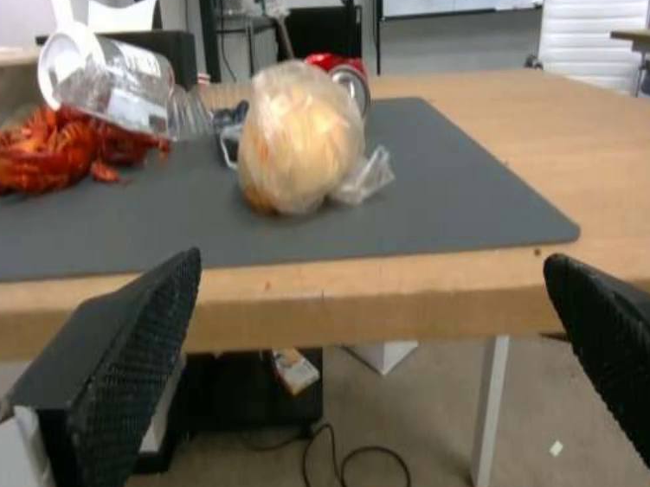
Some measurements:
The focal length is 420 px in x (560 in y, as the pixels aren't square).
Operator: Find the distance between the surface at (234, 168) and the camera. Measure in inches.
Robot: 13.5 inches
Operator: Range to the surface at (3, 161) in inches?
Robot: 12.1 inches
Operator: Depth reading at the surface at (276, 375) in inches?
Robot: 47.8 inches
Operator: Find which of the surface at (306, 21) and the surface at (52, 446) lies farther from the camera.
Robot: the surface at (306, 21)
